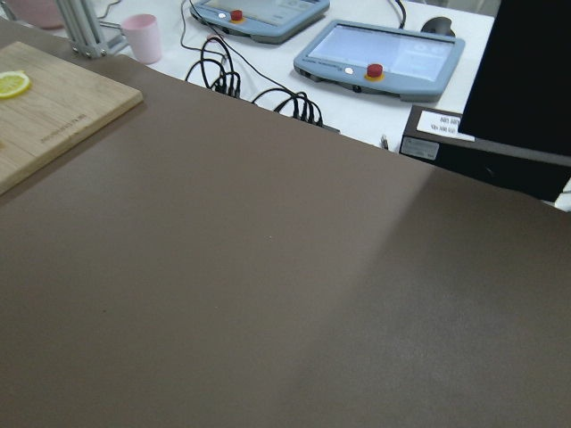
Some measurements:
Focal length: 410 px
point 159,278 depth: 40.9 cm
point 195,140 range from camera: 55.0 cm
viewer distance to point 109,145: 55.1 cm
